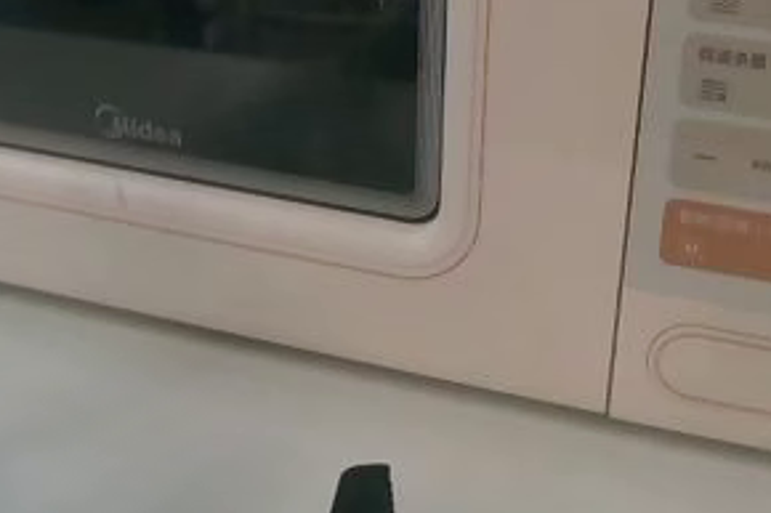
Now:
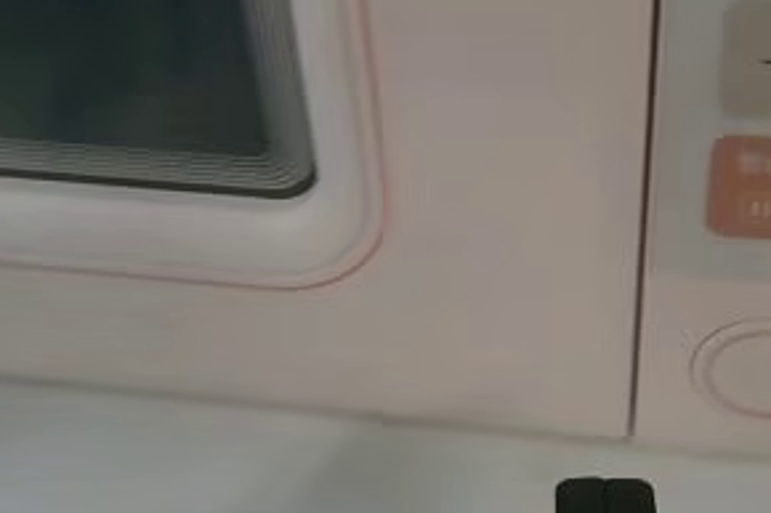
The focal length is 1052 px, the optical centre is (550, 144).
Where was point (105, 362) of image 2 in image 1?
[281, 327]
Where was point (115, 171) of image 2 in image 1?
[320, 196]
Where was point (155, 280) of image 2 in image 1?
[328, 268]
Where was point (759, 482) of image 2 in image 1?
[690, 462]
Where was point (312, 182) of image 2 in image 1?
[435, 214]
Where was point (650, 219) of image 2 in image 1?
[628, 249]
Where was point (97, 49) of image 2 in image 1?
[330, 119]
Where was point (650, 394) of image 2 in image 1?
[621, 378]
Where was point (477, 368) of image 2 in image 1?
[515, 350]
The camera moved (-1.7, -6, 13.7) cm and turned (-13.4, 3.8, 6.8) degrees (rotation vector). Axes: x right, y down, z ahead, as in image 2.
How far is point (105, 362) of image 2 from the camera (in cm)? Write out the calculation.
Match in image 1: (281, 327)
Lens distortion: small
Without the rotation = (281, 327) rotated by (13.4, -3.8, -6.8) degrees = (220, 115)
Shift in y = 115 - 362 = -247 px
Pixels from centre = 115 - 144 = -29 px
Depth = (focal length * move down - pixels from centre * move ahead) / shift = (1052 * (-6) - (-29) * 13.7) / (-247) = (-6312 - (-397.3)) / (-247) = -5914.7 / (-247) = 23.9 cm
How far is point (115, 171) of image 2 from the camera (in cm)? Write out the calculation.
Match in image 1: (320, 196)
Lens distortion: small
Without the rotation = (320, 196) rotated by (13.4, -3.8, -6.8) degrees = (235, -21)
Shift in y = -21 - 171 = -192 px
Pixels from centre = -21 - 144 = -165 px
Depth = (focal length * move down - pixels from centre * move ahead) / shift = (1052 * (-6) - (-165) * 13.7) / (-192) = (-6312 - (-2260.5)) / (-192) = -4051.5 / (-192) = 21.1 cm
